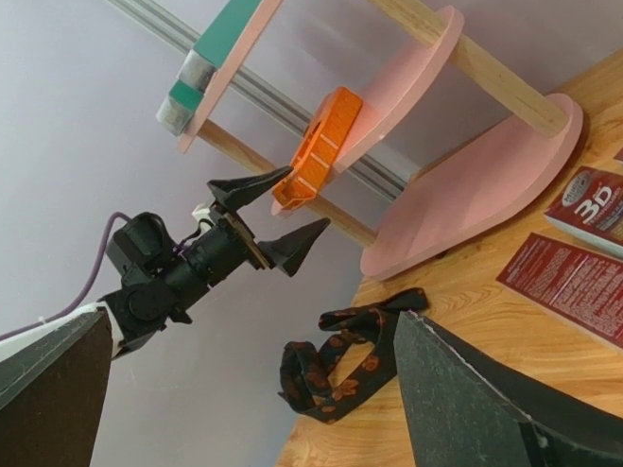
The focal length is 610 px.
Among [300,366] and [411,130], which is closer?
[300,366]

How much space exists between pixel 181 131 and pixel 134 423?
42.3 centimetres

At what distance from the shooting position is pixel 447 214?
2.627 ft

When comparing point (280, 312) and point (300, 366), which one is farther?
point (280, 312)

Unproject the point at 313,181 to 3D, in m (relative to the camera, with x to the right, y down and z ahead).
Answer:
(0.000, -0.059, 0.719)

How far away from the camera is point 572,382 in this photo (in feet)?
1.590

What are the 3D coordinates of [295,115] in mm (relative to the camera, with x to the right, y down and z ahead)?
(-30, -202, 1064)

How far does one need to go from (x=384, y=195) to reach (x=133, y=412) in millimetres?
564

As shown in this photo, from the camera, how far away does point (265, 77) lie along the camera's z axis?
1045 mm

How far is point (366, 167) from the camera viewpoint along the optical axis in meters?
1.091

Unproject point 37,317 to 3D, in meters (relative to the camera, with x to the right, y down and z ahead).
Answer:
(-0.390, 0.119, 0.829)

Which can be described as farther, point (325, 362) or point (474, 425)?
point (325, 362)

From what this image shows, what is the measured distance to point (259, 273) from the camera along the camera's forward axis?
39.20 inches

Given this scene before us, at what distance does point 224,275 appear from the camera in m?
0.706

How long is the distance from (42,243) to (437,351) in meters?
0.853

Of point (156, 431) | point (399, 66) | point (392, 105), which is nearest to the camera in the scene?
point (392, 105)

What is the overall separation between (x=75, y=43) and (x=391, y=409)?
0.739 meters

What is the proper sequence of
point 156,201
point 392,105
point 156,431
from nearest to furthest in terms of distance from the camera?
point 392,105, point 156,431, point 156,201

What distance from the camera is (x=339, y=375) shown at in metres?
0.853

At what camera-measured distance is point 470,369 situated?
0.342 feet

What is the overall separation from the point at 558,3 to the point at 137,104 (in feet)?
2.021

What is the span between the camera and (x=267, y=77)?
104.2cm

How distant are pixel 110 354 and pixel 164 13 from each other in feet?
3.183
